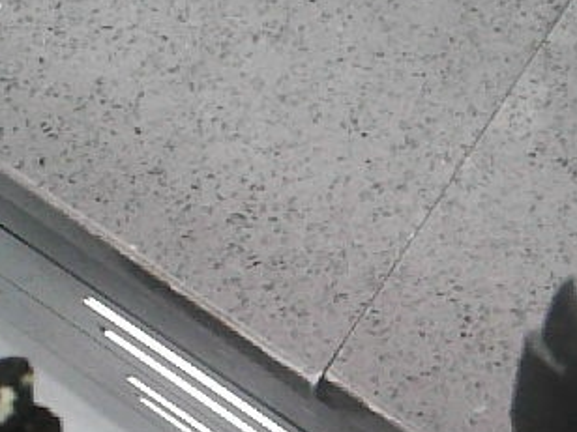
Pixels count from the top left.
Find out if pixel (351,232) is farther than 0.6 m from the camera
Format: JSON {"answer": false}
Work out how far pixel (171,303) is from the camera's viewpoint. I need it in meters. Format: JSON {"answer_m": 0.32}
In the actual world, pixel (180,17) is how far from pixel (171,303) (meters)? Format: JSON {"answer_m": 0.11}
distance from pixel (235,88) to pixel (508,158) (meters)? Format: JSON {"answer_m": 0.10}
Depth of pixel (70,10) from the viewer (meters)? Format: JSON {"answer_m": 0.34}
